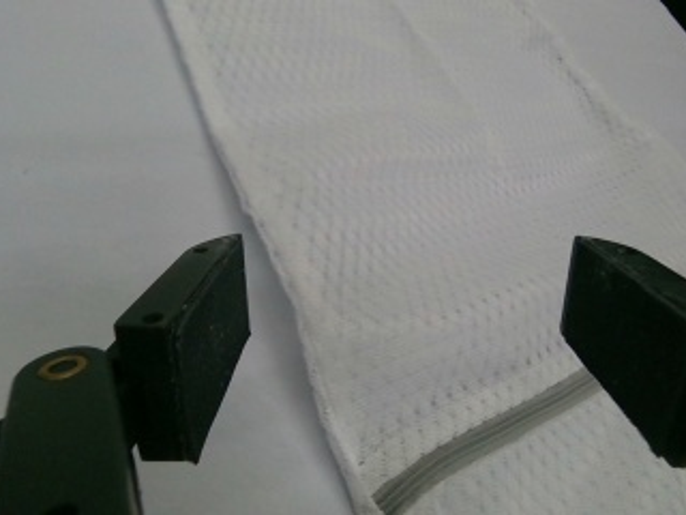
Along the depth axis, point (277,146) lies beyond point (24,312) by sixty-one millimetres.
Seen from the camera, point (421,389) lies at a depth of one hundred seventy-three millimetres.
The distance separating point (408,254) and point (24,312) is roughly one hundred thirty-seven millimetres.
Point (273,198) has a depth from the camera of one hundred ninety millimetres.
